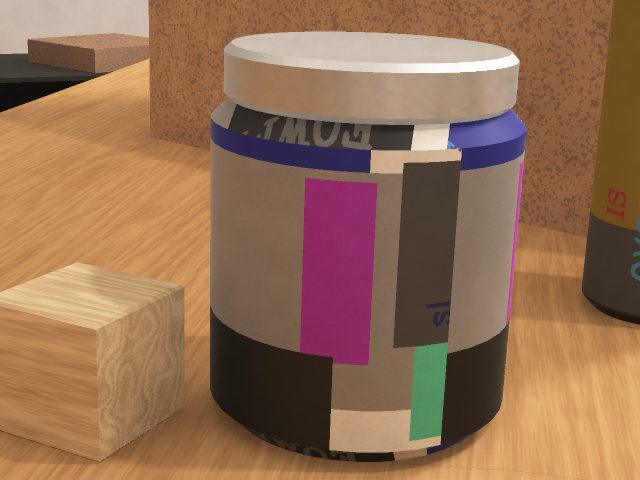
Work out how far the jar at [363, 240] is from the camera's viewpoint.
about 10.1 inches
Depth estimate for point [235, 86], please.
about 10.7 inches
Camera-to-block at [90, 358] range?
about 10.5 inches
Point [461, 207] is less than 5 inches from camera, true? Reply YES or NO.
NO
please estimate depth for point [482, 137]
about 10.3 inches
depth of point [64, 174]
about 23.0 inches
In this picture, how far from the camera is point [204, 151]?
about 25.8 inches
